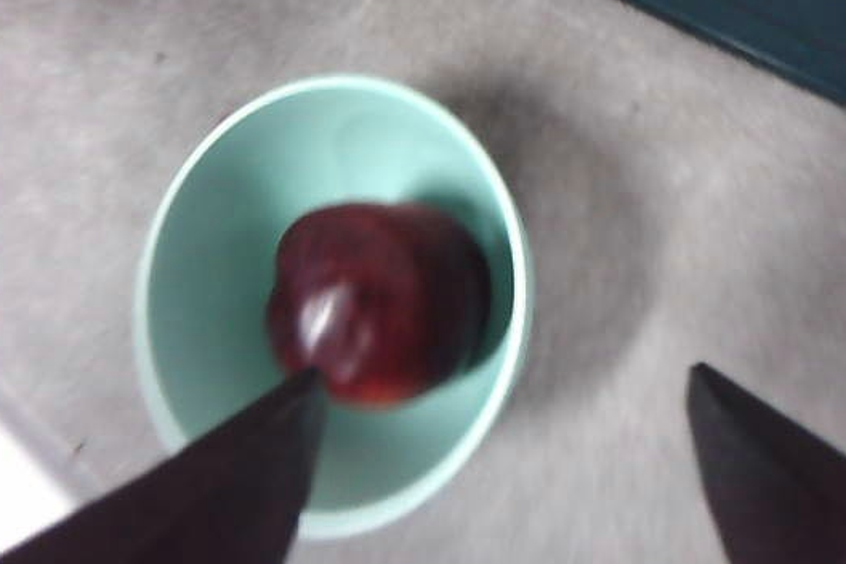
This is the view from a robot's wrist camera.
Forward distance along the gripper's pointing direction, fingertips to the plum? about 0.067 m
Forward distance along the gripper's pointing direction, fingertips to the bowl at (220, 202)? about 0.113 m
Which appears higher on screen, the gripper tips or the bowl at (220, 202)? the bowl at (220, 202)
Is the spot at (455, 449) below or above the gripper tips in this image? below
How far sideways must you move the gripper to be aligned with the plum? 0.033 m to the left
